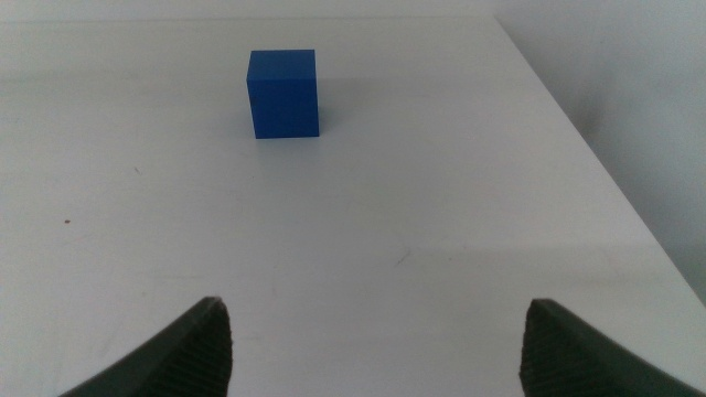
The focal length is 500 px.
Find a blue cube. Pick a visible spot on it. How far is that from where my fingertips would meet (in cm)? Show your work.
Where the fingertips would meet: at (376, 335), depth ≈ 11.9 cm
Blue cube: at (284, 94), depth ≈ 37.1 cm
Ahead = object depth − fingertip depth = 37.1 − 11.9 = 25.2 cm
Right of the fingertips ≈ -5.3 cm
Down from the fingertips ≈ -11.2 cm
Total distance = √(ahead² + right² + down²) = √(25.2² + (-5.3)² + (-11.2)²) = 28.1 cm
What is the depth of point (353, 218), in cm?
32.1
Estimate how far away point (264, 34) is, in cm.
56.2
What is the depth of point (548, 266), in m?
0.287
